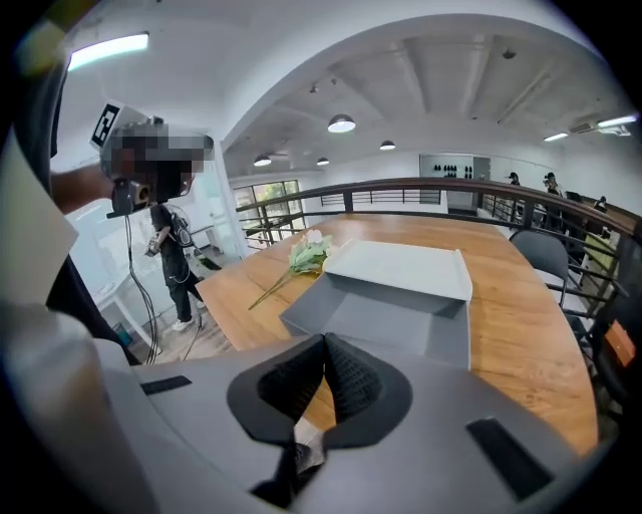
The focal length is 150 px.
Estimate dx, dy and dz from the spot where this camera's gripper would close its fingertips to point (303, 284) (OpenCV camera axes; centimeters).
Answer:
(-4.6, 1.2, 27.8)

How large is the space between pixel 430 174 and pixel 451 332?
8.198 meters

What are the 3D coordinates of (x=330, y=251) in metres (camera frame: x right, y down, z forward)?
(0.018, -0.022, 0.425)

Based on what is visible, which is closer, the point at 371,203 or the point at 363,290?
the point at 363,290

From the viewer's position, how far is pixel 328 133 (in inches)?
187.00

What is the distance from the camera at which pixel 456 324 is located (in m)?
0.180

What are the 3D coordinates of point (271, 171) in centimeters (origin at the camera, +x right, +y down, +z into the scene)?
(-205.6, -343.5, 524.3)

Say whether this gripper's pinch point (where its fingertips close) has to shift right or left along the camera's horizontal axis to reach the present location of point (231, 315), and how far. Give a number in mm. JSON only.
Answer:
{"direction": "left", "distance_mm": 208}

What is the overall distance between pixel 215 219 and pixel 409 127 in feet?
22.229

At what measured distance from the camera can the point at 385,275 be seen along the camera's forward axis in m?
0.245

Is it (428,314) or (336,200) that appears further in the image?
(336,200)

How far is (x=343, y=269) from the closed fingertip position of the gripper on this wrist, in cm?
18.1

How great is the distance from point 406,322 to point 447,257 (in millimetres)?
152

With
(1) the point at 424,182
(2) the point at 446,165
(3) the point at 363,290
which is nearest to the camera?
(3) the point at 363,290

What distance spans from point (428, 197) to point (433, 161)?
1.912 metres

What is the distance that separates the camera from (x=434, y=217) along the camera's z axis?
2.737ft

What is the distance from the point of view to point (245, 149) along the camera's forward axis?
3.901m

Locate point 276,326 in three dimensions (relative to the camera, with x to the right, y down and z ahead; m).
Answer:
(-0.091, 0.129, 0.268)

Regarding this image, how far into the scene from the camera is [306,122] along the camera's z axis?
3.889m

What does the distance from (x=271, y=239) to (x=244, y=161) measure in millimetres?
4038

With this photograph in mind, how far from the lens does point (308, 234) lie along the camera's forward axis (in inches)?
17.45

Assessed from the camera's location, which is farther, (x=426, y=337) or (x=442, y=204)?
(x=442, y=204)

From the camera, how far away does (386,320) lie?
23.5 cm

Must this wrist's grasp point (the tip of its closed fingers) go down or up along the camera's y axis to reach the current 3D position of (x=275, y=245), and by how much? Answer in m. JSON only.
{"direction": "up", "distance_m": 0.120}

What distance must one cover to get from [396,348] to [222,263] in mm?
3538

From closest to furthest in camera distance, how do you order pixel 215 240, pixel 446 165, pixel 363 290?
pixel 363 290 → pixel 215 240 → pixel 446 165

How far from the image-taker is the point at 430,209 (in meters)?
5.443
